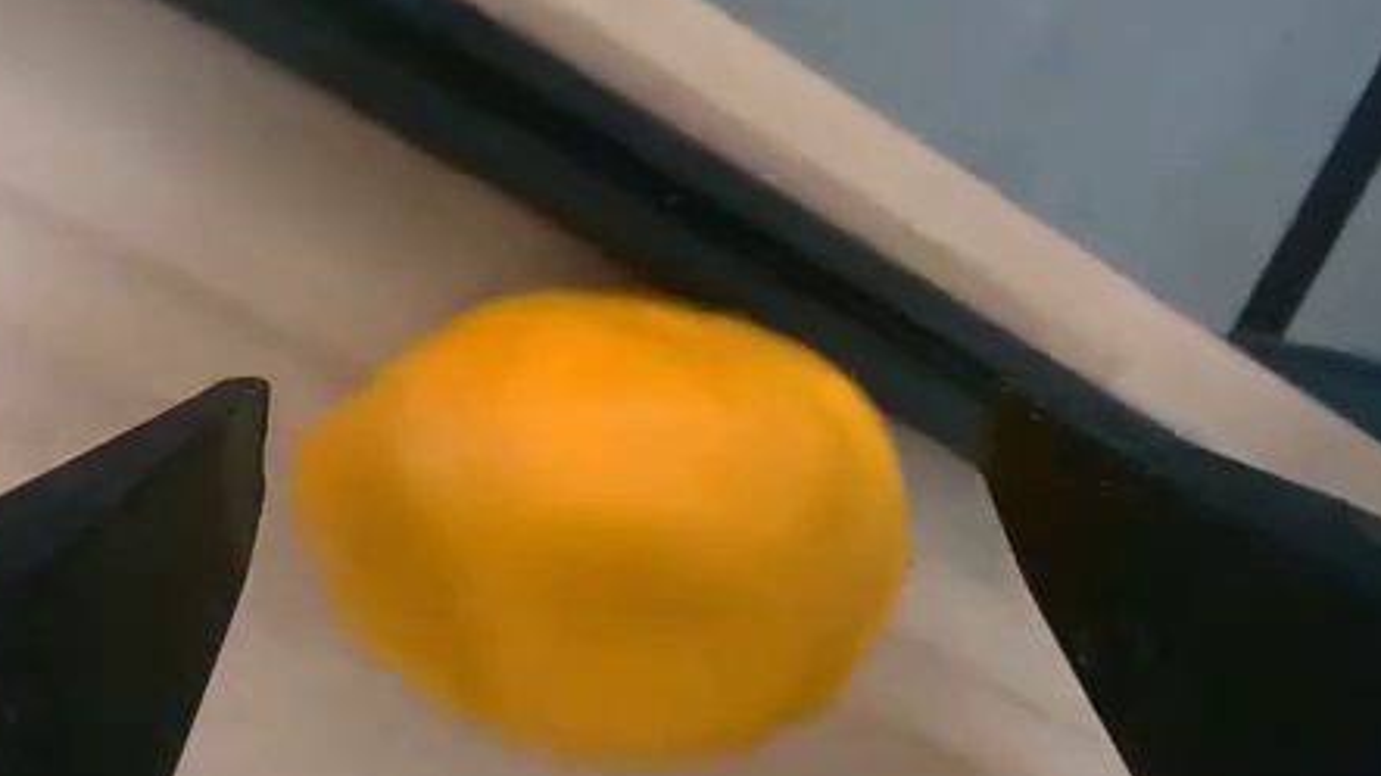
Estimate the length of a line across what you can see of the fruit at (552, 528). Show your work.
Actual span ≈ 7.9 cm
Edge pixels: (300, 528), (908, 528)
Span in pixels = 908 - 300 = 608 px
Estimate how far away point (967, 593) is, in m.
0.186
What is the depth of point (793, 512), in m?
0.118
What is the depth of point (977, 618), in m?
0.187
